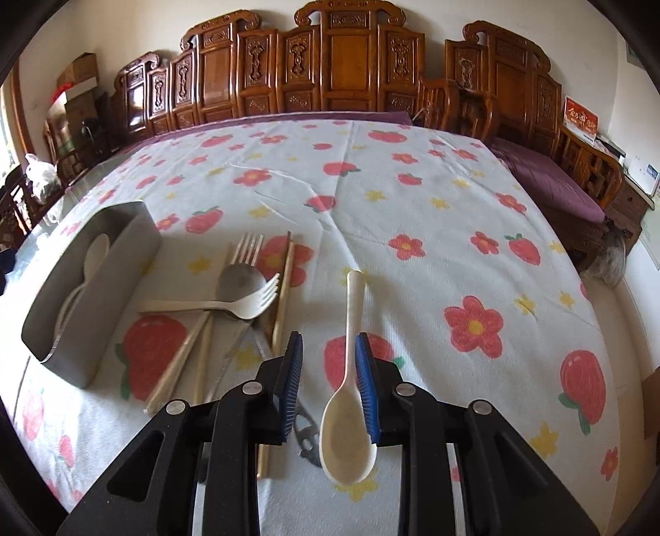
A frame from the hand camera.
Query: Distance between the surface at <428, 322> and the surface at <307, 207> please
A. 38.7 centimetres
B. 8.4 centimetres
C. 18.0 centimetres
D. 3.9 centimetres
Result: C. 18.0 centimetres
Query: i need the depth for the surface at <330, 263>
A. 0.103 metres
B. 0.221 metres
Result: B. 0.221 metres
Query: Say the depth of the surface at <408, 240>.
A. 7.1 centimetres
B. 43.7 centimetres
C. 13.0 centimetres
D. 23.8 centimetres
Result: D. 23.8 centimetres
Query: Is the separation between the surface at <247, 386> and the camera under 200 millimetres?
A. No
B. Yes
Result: B. Yes
